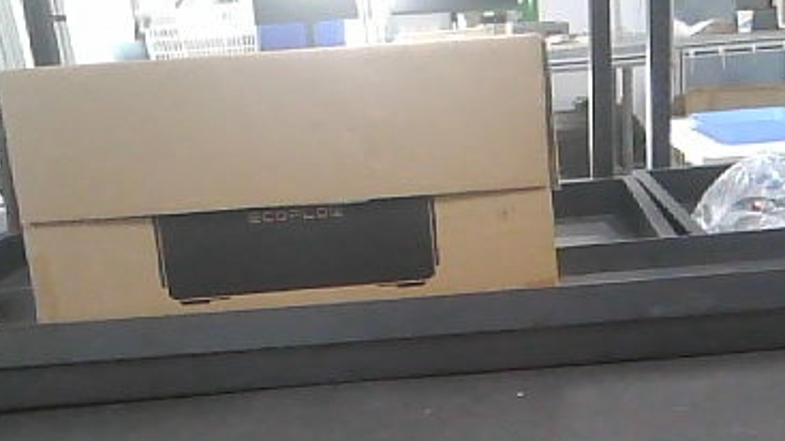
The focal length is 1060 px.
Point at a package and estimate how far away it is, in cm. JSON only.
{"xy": [360, 172], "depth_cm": 94.2}
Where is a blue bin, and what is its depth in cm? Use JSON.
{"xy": [764, 123], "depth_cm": 235.5}
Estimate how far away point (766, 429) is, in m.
0.83
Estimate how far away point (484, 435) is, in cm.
85.7
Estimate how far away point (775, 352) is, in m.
0.98
